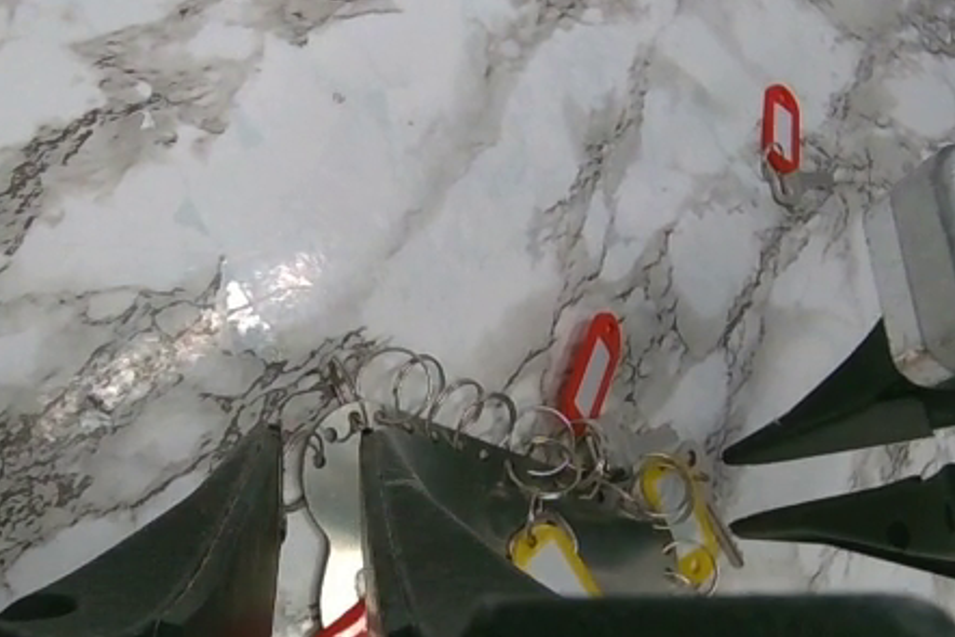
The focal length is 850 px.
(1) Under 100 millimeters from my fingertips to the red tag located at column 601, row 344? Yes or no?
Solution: No
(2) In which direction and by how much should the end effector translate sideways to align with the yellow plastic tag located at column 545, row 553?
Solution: Right: 67 millimeters
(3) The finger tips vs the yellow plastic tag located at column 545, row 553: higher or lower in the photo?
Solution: Higher
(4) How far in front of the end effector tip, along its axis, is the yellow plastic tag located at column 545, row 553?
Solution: Roughly 40 millimeters
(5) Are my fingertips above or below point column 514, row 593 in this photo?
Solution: Above
